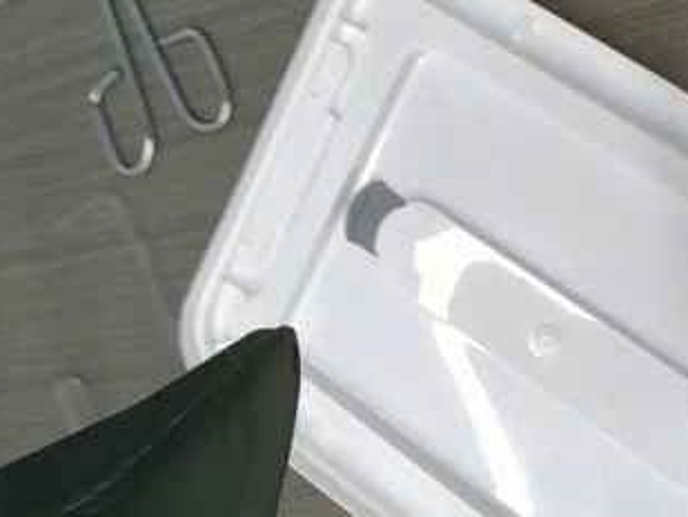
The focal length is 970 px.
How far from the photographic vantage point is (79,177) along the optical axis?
1.629 feet

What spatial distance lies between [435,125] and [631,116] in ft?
0.269

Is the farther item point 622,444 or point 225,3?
point 225,3

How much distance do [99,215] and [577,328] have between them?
248 mm

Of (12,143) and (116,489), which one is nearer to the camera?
(116,489)

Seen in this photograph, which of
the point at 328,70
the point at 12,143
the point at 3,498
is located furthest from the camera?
the point at 12,143

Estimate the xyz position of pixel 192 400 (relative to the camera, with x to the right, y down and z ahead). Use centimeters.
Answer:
(-1.7, 1.7, 11.7)

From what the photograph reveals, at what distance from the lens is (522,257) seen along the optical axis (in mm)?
372

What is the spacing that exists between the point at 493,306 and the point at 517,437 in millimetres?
54

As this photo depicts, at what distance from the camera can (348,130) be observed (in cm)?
40.4

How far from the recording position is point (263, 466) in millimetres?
136

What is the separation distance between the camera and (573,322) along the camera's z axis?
14.29 inches

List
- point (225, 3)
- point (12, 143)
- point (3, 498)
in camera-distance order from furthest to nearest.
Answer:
point (12, 143)
point (225, 3)
point (3, 498)

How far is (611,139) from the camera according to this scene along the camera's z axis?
34.7cm

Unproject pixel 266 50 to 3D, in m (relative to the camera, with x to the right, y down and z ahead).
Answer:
(-0.032, -0.091, 0.430)

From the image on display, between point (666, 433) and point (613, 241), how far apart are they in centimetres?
7.5

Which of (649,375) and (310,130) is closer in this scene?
(649,375)

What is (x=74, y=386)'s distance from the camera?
0.514 m

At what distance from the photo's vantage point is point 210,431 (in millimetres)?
114

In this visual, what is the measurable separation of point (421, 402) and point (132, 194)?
0.176 meters

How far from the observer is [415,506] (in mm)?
408

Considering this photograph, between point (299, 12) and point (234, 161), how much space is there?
0.073 m

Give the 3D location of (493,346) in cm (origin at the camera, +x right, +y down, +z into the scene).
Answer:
(6.1, 3.5, 38.2)
